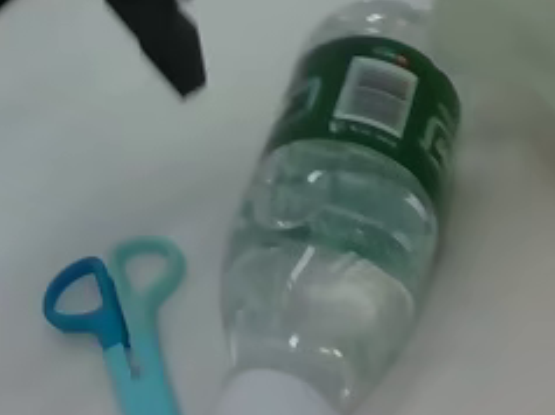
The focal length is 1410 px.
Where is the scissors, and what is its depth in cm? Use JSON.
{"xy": [124, 322], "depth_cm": 47.9}
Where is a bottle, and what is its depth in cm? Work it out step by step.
Location: (332, 252)
Edges: (239, 219), (429, 274)
Apparent span = sqrt((429 - 239)**2 + (274 - 219)**2) = 198 px
Actual span ~ 5.8 cm
Distance from the camera = focal length * actual span / apparent span = 1410 * 5.8 / 198 = 41.3 cm
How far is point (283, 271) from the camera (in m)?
0.400
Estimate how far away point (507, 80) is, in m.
0.441
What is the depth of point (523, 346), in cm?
40.4
